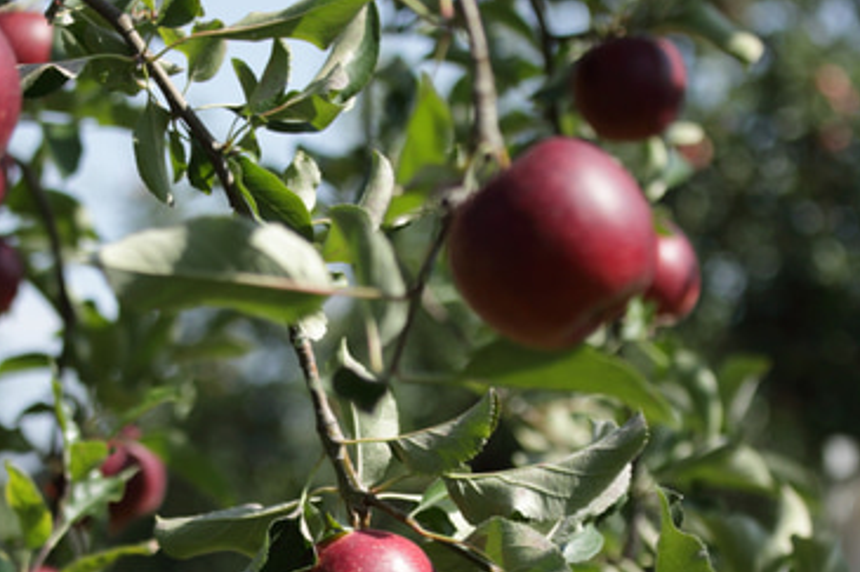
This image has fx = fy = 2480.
> Let me check the distance from the red apple at 552,243 to point 498,236. Use mm.
20
> Which is nearer in depth, point 536,173 or point 293,205?
point 536,173
> how far away is the red apple at 552,243 from the camera in this shot
Use mm.
888
> Which of point 498,236 or point 290,521 is the shorter distance from the camera?
point 498,236
> How far are point 536,173 and point 290,521 from each other in mm?
226
